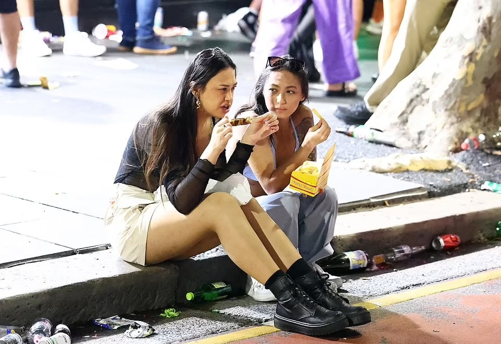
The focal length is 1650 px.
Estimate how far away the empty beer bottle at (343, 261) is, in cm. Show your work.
Endpoints: (321, 268), (369, 258)
Actual size ~ 28.9 cm
Apparent size = sqrt((369 - 321)**2 + (268 - 258)**2) = 49 px
Depth = focal length * actual size / apparent size = 1650 * 28.9 / 49 = 973.2 cm
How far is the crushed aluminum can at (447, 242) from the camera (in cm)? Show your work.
Endpoints: (431, 244), (460, 240)
Actual size ~ 19.5 cm
Apparent size = sqrt((460 - 431)**2 + (244 - 240)**2) = 29 px
Depth = focal length * actual size / apparent size = 1650 * 19.5 / 29 = 1109.5 cm
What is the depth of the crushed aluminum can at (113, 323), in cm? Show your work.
Endpoints: (93, 322), (133, 320)
Actual size ~ 18.7 cm
Apparent size = sqrt((133 - 93)**2 + (322 - 320)**2) = 40 px
Depth = focal length * actual size / apparent size = 1650 * 18.7 / 40 = 771.4 cm
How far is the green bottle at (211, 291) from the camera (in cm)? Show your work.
Endpoints: (185, 297), (231, 288)
Actual size ~ 24.4 cm
Apparent size = sqrt((231 - 185)**2 + (297 - 288)**2) = 47 px
Depth = focal length * actual size / apparent size = 1650 * 24.4 / 47 = 856.6 cm
